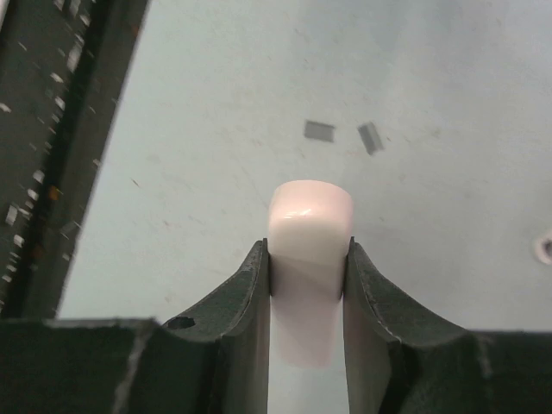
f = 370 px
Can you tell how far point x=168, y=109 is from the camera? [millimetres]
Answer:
295 millimetres.
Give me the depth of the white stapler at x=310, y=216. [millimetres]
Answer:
115 millimetres.
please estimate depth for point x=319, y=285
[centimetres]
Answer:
12.9 centimetres.
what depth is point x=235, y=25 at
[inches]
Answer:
11.9 inches.
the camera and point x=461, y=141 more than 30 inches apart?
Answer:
No.
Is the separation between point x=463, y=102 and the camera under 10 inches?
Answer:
No.
